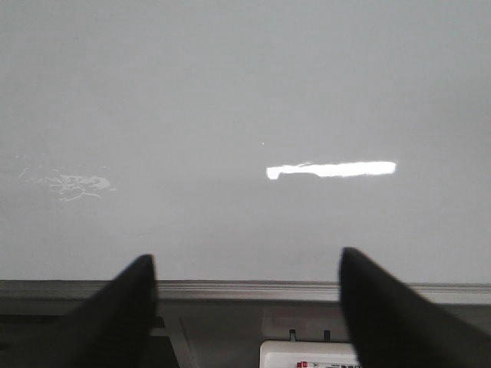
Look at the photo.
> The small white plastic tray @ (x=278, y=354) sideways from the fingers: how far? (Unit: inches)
1.5 inches to the right.
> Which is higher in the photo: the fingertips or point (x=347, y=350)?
The fingertips.
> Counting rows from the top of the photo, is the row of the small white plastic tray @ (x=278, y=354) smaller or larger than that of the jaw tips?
Larger.
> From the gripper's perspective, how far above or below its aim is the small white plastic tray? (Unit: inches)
11.0 inches down.
